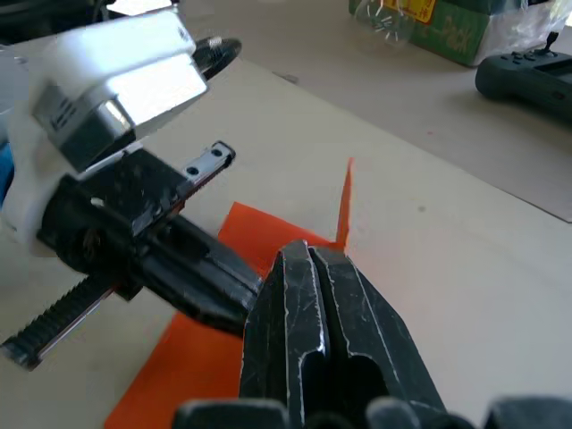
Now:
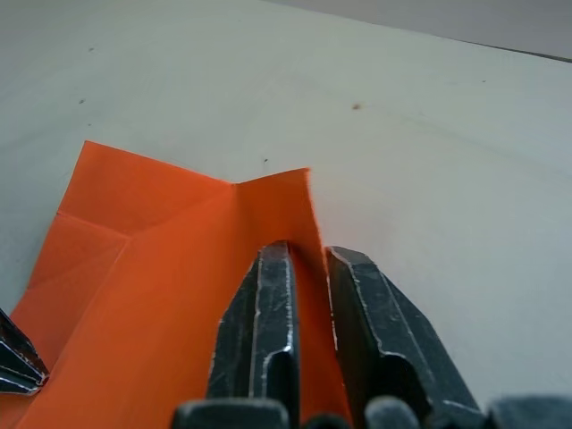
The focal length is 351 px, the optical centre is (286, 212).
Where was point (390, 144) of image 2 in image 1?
[439, 231]
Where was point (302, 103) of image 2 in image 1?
[379, 190]
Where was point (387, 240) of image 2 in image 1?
[442, 287]
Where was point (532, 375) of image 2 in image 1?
[520, 371]
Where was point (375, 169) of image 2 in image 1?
[431, 244]
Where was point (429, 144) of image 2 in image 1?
[462, 236]
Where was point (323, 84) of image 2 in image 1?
[392, 181]
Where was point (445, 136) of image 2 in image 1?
[472, 233]
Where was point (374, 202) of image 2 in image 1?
[432, 264]
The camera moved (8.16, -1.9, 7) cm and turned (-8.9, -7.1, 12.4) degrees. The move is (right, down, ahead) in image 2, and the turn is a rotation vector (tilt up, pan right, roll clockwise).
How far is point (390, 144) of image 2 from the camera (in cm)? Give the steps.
Match in image 1: (439, 231)
Lens distortion: small
Corrected for the turn = (439, 231) rotated by (8.9, 7.1, -12.4) degrees = (490, 135)
Parallax in x = 490 - 390 = 100 px
Pixels from centre = 490 - 286 = 204 px
Depth = (focal length * move right - pixels from centre * move ahead) / parallax = (351 * 8.16 - 204 * 7) / 100 = (2864.16 - 1428) / 100 = 1436.16 / 100 = 14.4 cm
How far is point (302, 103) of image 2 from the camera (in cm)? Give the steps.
Match in image 1: (379, 190)
Lens distortion: small
Corrected for the turn = (379, 190) rotated by (8.9, 7.1, -12.4) degrees = (417, 107)
Parallax in x = 417 - 302 = 115 px
Pixels from centre = 417 - 286 = 131 px
Depth = (focal length * move right - pixels from centre * move ahead) / parallax = (351 * 8.16 - 131 * 7) / 115 = (2864.16 - 917) / 115 = 1947.16 / 115 = 16.9 cm
